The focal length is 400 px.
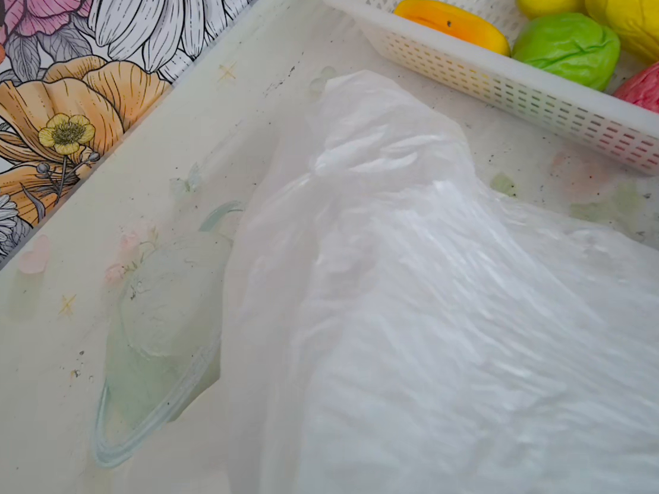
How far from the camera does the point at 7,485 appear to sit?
0.411 metres

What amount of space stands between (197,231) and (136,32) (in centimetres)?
24.9

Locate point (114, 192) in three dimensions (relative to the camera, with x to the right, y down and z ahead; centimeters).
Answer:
(-27.6, -6.6, 48.5)

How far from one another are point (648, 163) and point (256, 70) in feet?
1.285

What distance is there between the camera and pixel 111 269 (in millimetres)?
454

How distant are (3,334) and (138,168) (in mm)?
252

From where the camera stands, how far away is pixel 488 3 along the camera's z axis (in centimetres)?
41.4

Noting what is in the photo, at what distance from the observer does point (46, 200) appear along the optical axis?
0.518m

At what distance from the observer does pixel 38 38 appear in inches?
15.35

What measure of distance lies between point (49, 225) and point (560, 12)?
0.611m

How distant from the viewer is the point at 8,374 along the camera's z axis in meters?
0.449

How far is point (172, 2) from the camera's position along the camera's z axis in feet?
1.517

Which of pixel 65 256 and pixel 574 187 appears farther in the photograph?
pixel 65 256

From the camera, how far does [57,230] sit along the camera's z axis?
1.614 ft

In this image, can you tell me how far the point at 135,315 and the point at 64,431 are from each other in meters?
0.130

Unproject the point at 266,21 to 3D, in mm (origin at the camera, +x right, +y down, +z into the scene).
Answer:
(-83, -274, 495)

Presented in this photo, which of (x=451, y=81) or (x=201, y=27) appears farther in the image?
(x=201, y=27)

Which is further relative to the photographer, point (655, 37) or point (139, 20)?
point (139, 20)

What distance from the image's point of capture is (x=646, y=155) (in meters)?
0.305

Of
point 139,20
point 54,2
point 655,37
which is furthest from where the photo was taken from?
point 139,20

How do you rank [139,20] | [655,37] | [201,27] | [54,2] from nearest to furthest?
1. [655,37]
2. [54,2]
3. [139,20]
4. [201,27]

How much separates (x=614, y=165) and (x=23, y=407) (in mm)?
625

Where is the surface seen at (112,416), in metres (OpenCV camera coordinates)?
(-0.223, 0.161, 0.403)
